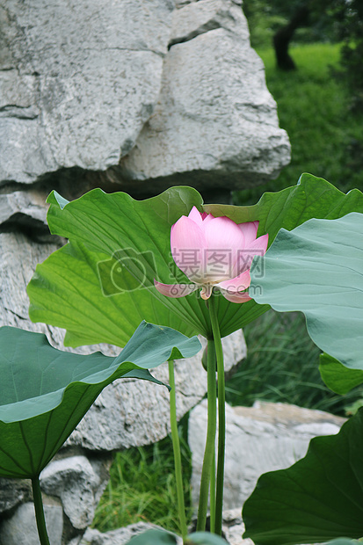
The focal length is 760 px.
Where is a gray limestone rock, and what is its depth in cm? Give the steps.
Position in the image: (147, 403)
Opposite edges: (66, 443), (243, 346)
Apparent size = √((243 − 66)² + (443 − 346)²) = 202 px
Actual size ≈ 47.5 cm
Distance from the camera = focal length × actual size / apparent size = 760 × 47.5 / 202 = 178.7 cm
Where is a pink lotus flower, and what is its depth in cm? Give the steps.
Position in the image: (214, 255)
Opposite edges: (154, 280), (266, 244)
Apparent size = √((266 − 154)² + (280 − 244)²) = 118 px
Actual size ≈ 19.1 cm
Distance from the camera = focal length × actual size / apparent size = 760 × 19.1 / 118 = 123.0 cm
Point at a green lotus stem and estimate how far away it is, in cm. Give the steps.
Position in the image: (221, 417)
Opposite edges: (212, 294), (221, 533)
Apparent size = √((221 − 212)² + (533 − 294)²) = 239 px
Actual size ≈ 38.6 cm
Distance from the camera = focal length × actual size / apparent size = 760 × 38.6 / 239 = 122.7 cm
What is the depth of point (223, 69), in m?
2.054
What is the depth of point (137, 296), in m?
1.467
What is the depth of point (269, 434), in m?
2.331
